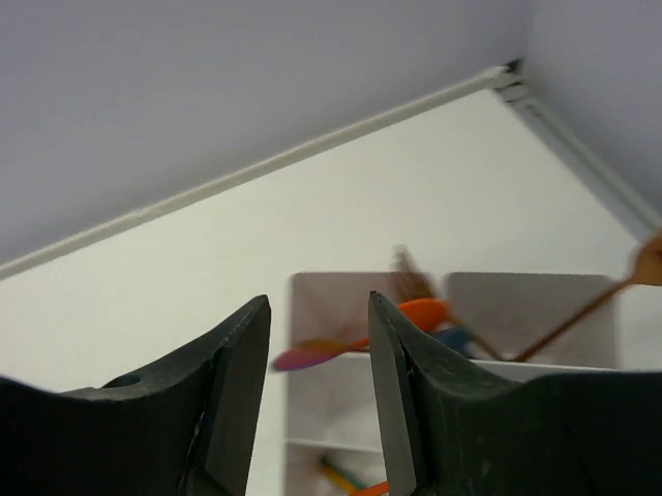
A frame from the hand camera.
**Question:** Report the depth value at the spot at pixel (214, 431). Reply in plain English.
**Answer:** Roughly 0.076 meters.

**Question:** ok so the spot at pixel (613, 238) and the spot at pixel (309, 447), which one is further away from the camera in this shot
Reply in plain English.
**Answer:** The spot at pixel (613, 238) is more distant.

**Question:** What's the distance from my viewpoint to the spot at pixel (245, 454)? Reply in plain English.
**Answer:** Close to 0.101 meters.

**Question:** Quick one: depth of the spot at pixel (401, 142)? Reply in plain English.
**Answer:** It's about 0.503 meters away.

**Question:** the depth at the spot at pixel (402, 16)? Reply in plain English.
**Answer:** It's 0.458 meters away.

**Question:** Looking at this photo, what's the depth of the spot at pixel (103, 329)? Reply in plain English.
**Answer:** Roughly 0.447 meters.

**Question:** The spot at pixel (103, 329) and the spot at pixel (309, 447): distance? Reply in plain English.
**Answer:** roughly 0.311 meters

